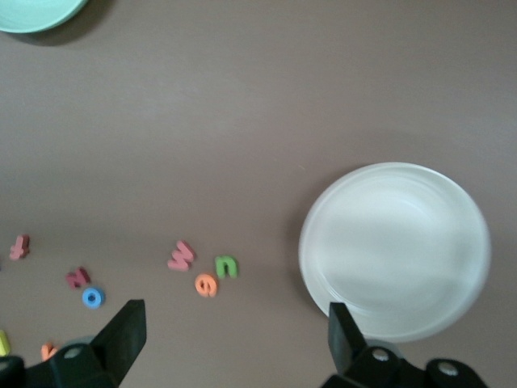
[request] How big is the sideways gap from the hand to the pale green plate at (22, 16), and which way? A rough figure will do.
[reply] Best guess: 0.26 meters left.
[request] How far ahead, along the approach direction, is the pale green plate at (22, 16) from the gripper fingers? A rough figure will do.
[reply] About 0.22 meters.
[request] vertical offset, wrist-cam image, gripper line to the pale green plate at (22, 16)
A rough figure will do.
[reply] Nudge it 0.24 meters up.
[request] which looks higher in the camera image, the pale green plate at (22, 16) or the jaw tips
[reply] The pale green plate at (22, 16) is higher in the camera image.
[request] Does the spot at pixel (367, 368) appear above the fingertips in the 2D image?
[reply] No.
